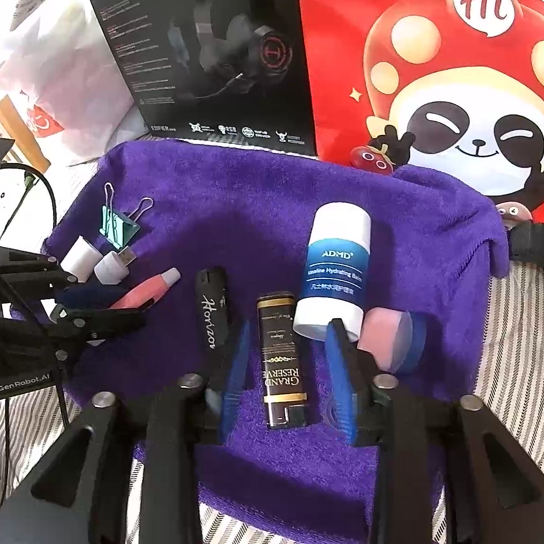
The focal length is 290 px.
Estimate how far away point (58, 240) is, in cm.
20.1
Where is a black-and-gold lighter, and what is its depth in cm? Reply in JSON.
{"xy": [282, 356], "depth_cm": 15.0}
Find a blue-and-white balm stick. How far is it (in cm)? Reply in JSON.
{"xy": [336, 267], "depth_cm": 14.6}
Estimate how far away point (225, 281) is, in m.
0.179
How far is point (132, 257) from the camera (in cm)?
20.0
